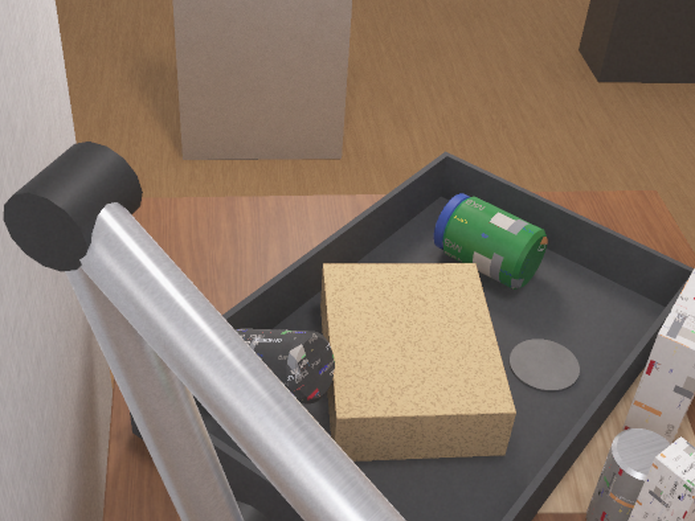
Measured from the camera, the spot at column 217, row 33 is 262.4 cm away.
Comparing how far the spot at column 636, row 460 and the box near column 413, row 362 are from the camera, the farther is the box near column 413, row 362.
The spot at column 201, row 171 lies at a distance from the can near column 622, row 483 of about 210.9 cm.
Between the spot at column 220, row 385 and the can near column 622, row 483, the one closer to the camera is the spot at column 220, row 385.
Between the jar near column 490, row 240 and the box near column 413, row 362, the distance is 25.2 cm.
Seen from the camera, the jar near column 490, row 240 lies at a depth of 122.7 cm.
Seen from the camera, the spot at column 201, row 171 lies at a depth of 283.8 cm.
